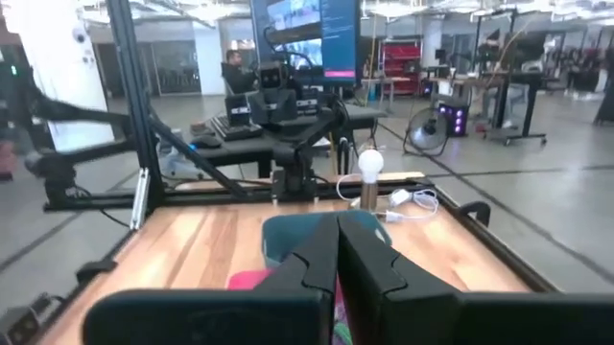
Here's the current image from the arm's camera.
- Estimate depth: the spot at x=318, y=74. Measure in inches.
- ~43.8 in
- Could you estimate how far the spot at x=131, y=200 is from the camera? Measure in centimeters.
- ~78.9 cm
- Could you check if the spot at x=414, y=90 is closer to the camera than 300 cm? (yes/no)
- no
